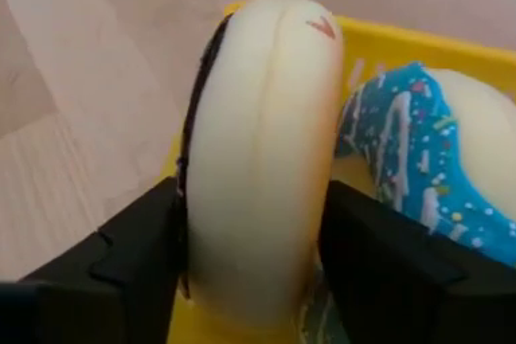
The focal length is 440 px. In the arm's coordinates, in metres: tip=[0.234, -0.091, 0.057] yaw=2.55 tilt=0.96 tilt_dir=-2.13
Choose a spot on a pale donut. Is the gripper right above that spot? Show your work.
Pale donut: pixel (260, 149)
Spot straight below the gripper: (247, 194)
Gap right in the image ≈ 0.001 m
Gap up in the image ≈ -0.009 m (measured parallel to the ground, though from here the point appears above the landing spot)
Image right, in the arm's axes = (cos(yaw), sin(yaw)) = (cos(2.55), sin(2.55)) = (-0.830, 0.558)
Image up, in the arm's axes = (-sin(yaw), cos(yaw)) = (-0.558, -0.830)
Move = gap right × image right + gap up × image up = 0.001 × (-0.830, 0.558) + (-0.009) × (-0.558, -0.830) = (0.004, 0.008) m
New position = tip + move = (0.234, -0.091) + (0.004, 0.008) = (0.238, -0.083) m
Length of the move = √(0.004² + 0.008²) = 0.009 m
Lined up (within 0.02 m)? 0.009 < 0.02, so yes
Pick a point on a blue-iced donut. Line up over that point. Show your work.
Blue-iced donut: pixel (445, 165)
Spot straight below the gripper: (247, 194)
Gap right in the image ≈ 0.038 m
Gap up in the image ≈ -0.006 m (measured parallel to the ground, though from here the point appears above the landing spot)
Image right, in the arm's axes = (cos(yaw), sin(yaw)) = (cos(2.55), sin(2.55)) = (-0.830, 0.558)
Image up, in the arm's axes = (-sin(yaw), cos(yaw)) = (-0.558, -0.830)
Move = gap right × image right + gap up × image up = 0.038 × (-0.830, 0.558) + (-0.006) × (-0.558, -0.830) = (-0.028, 0.026) m
New position = tip + move = (0.234, -0.091) + (-0.028, 0.026) = (0.206, -0.065) m
Length of the move = √((-0.028)² + 0.026²) = 0.038 m
Lined up to begin with (within 0.02 m)? 0.038 ≥ 0.02, so no
